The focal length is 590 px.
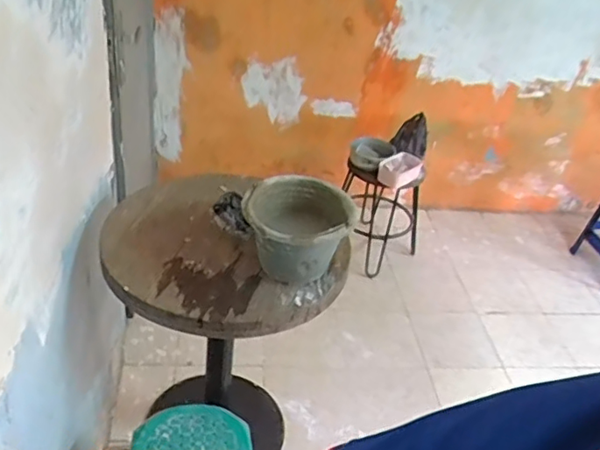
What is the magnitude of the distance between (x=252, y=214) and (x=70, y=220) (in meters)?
0.425

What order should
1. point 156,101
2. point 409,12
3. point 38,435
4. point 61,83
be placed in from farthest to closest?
point 156,101, point 409,12, point 61,83, point 38,435

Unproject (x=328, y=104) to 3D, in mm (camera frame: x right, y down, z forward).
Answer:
(129, -555, 2705)

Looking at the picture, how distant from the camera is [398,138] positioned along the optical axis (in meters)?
2.532

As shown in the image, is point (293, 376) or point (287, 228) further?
point (293, 376)

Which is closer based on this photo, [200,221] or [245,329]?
[245,329]

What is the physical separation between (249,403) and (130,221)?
77.8cm

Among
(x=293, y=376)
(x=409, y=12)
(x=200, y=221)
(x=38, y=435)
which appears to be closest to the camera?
(x=38, y=435)

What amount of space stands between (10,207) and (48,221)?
238 millimetres

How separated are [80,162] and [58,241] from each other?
227 millimetres

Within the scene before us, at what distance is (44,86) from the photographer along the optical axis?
105.9 centimetres

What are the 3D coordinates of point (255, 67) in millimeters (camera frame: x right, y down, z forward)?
(-203, -715, 2668)

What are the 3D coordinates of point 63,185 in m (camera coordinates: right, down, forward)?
(-0.496, -0.084, 1.230)

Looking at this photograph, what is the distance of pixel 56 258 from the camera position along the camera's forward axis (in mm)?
1197

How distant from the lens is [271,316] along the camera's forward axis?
47.47 inches

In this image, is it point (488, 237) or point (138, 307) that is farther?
point (488, 237)

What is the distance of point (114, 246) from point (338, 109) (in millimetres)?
1603

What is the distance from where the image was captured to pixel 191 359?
2024mm

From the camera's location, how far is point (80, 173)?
4.453 ft

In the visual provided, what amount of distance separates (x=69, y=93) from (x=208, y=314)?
1.833ft

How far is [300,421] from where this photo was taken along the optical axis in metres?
1.875

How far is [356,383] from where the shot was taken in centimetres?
199.1

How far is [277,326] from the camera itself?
47.54 inches
